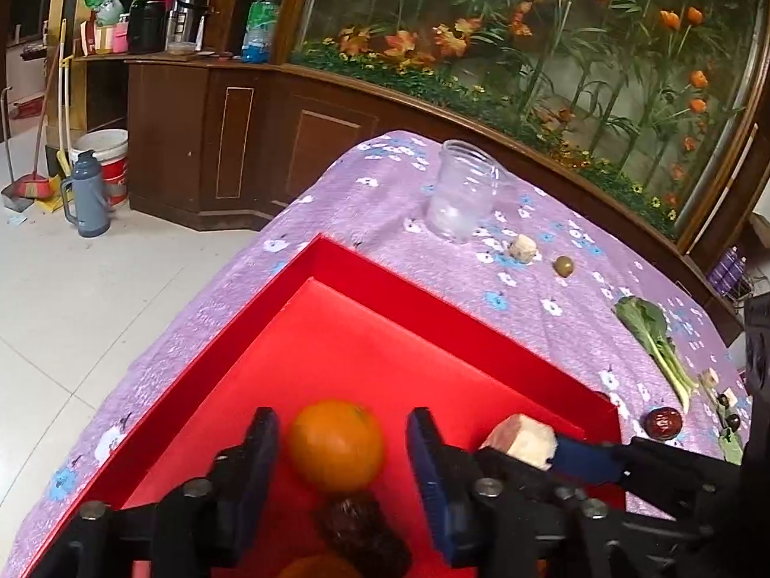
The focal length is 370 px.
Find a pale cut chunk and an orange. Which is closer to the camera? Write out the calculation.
Pale cut chunk: at (527, 440), depth: about 13.9 cm
Orange: at (336, 445), depth: about 11.6 cm
Compare the depths: 11.6 < 13.9
Closer to the camera: orange
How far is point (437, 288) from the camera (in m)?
0.285
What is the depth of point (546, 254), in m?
0.401
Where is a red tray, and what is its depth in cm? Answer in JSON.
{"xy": [336, 327], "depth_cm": 20.9}
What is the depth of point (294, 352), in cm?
18.8
